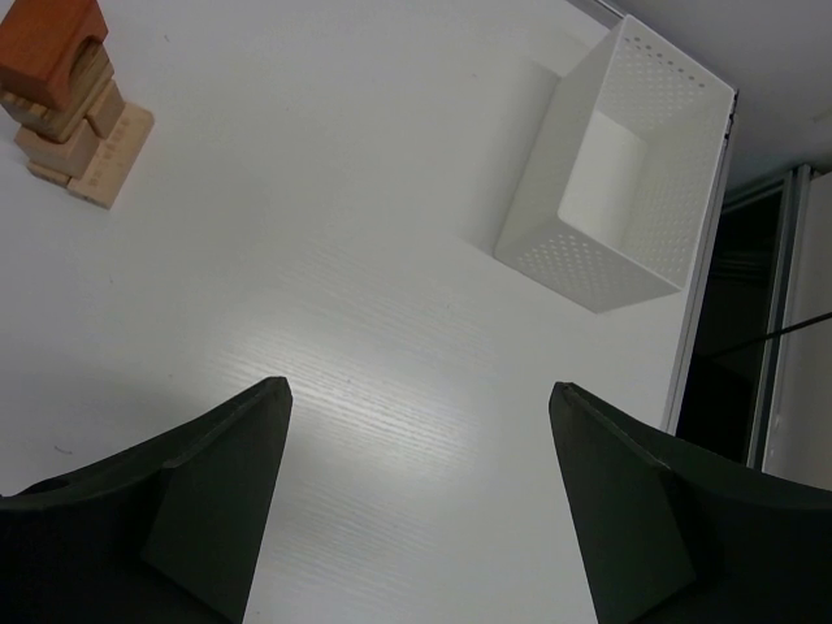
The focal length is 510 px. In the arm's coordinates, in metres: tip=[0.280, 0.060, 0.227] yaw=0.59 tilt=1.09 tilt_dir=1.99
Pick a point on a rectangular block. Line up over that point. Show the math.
Rectangular block: at (99, 185)
Going straight down, the gripper lands at: (317, 414)
Error right in the picture ≈ -0.154 m
Error up in the picture ≈ 0.150 m
Picture right, in the arm's axes = (cos(yaw), sin(yaw)) = (cos(0.59), sin(0.59)) = (0.831, 0.556)
Picture up, in the arm's axes = (-sin(yaw), cos(yaw)) = (-0.556, 0.831)
Move = error right × picture right + error up × picture up = -0.154 × (0.831, 0.556) + 0.150 × (-0.556, 0.831) = (-0.211, 0.039) m
Target = tip + move = (0.280, 0.060) + (-0.211, 0.039) = (0.069, 0.099) m
Distance to move = √((-0.211)² + 0.039²) = 0.215 m
Lined up before moving (within 0.02 m)? 0.215 ≥ 0.02, so no
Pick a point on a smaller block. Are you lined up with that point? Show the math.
Smaller block: at (108, 107)
Going straight down, the gripper lands at: (317, 414)
Error right in the picture ≈ -0.148 m
Error up in the picture ≈ 0.196 m
Picture right, in the arm's axes = (cos(yaw), sin(yaw)) = (cos(0.59), sin(0.59)) = (0.831, 0.556)
Picture up, in the arm's axes = (-sin(yaw), cos(yaw)) = (-0.556, 0.831)
Move = error right × picture right + error up × picture up = -0.148 × (0.831, 0.556) + 0.196 × (-0.556, 0.831) = (-0.232, 0.081) m
Target = tip + move = (0.280, 0.060) + (-0.232, 0.081) = (0.048, 0.141) m
Distance to move = √((-0.232)² + 0.081²) = 0.246 m
Lined up (within 0.02 m)? 0.246 ≥ 0.02, so no
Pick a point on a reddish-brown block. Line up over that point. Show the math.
Reddish-brown block: at (44, 33)
Going straight down, the gripper lands at: (317, 414)
Error right in the picture ≈ -0.159 m
Error up in the picture ≈ 0.190 m
Picture right, in the arm's axes = (cos(yaw), sin(yaw)) = (cos(0.59), sin(0.59)) = (0.831, 0.556)
Picture up, in the arm's axes = (-sin(yaw), cos(yaw)) = (-0.556, 0.831)
Move = error right × picture right + error up × picture up = -0.159 × (0.831, 0.556) + 0.190 × (-0.556, 0.831) = (-0.238, 0.069) m
Target = tip + move = (0.280, 0.060) + (-0.238, 0.069) = (0.042, 0.129) m
Distance to move = √((-0.238)² + 0.069²) = 0.248 m
Lined up before moving (within 0.02 m)? 0.248 ≥ 0.02, so no
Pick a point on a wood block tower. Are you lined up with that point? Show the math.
Wood block tower: at (82, 135)
Going straight down, the gripper lands at: (317, 414)
Error right in the picture ≈ -0.158 m
Error up in the picture ≈ 0.170 m
Picture right, in the arm's axes = (cos(yaw), sin(yaw)) = (cos(0.59), sin(0.59)) = (0.831, 0.556)
Picture up, in the arm's axes = (-sin(yaw), cos(yaw)) = (-0.556, 0.831)
Move = error right × picture right + error up × picture up = -0.158 × (0.831, 0.556) + 0.170 × (-0.556, 0.831) = (-0.226, 0.053) m
Target = tip + move = (0.280, 0.060) + (-0.226, 0.053) = (0.054, 0.113) m
Distance to move = √((-0.226)² + 0.053²) = 0.232 m
Lined up (within 0.02 m)? 0.232 ≥ 0.02, so no
